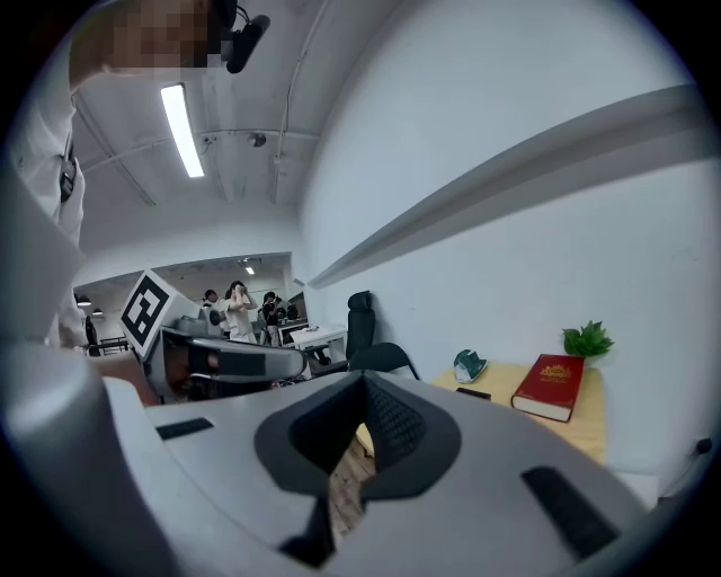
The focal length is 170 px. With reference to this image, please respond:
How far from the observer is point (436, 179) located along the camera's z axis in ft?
1.943

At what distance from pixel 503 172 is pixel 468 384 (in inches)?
32.07

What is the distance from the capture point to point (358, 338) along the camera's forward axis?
134.6cm

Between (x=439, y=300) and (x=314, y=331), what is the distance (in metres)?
1.633

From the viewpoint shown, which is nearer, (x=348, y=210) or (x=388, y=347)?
(x=388, y=347)

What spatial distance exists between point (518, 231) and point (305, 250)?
2.788m

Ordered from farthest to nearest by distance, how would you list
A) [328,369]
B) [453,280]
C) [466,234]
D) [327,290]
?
[327,290]
[328,369]
[453,280]
[466,234]

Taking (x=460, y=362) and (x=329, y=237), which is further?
(x=329, y=237)

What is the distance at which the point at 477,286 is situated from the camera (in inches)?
26.49

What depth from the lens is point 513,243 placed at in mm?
515

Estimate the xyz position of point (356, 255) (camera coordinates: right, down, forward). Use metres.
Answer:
(-0.061, -0.291, 1.507)

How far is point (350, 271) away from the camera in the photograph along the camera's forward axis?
5.691 ft

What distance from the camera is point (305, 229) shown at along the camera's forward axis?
2.642 metres

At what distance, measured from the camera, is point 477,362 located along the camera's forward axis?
58.1 centimetres

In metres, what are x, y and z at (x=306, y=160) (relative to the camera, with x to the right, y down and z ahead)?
(-0.827, -1.868, 2.095)

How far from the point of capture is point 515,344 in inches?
21.00

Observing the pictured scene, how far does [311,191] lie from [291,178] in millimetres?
667
